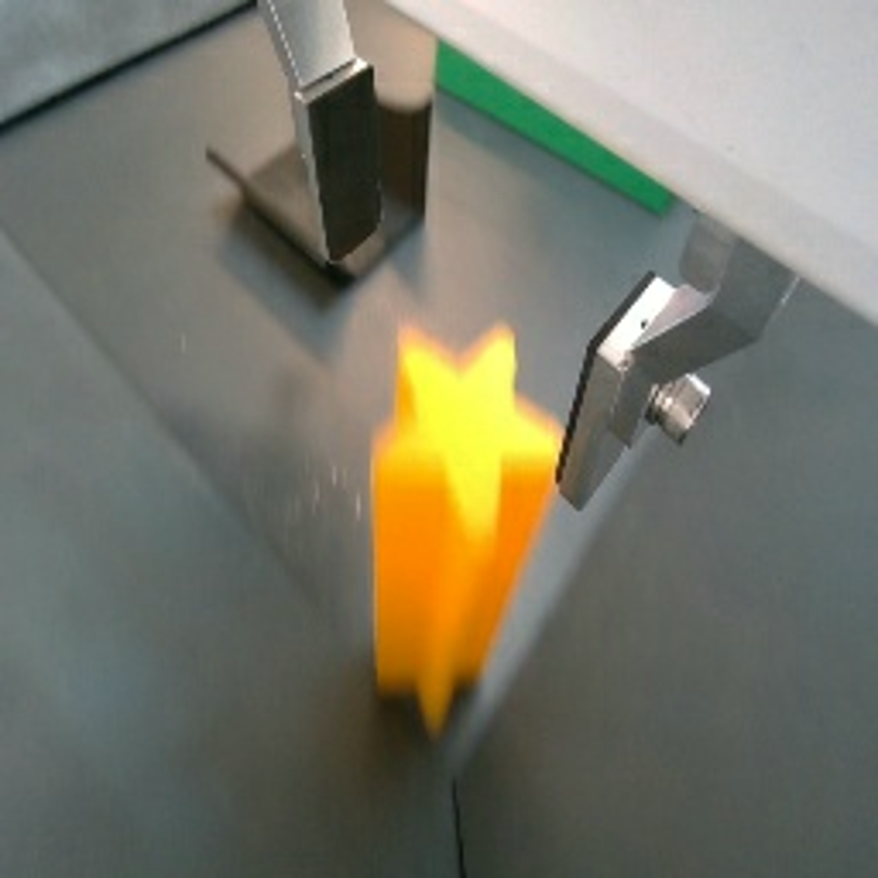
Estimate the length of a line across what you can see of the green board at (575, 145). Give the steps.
Physical span: about 22.4 cm
Edge pixels: (438, 63), (667, 201)
Apparent span = sqrt((667 - 438)^2 + (201 - 63)^2) = 267 px
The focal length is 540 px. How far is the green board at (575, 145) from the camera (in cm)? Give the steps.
Distance from the camera = focal length * physical span / apparent span = 540 * 22.4 / 267 = 45.3 cm
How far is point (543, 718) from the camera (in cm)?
23.2
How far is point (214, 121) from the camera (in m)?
0.453
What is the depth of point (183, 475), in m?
0.285
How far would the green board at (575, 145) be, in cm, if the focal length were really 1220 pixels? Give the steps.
Distance from the camera = focal length * physical span / apparent span = 1220 * 22.4 / 267 = 102.4 cm
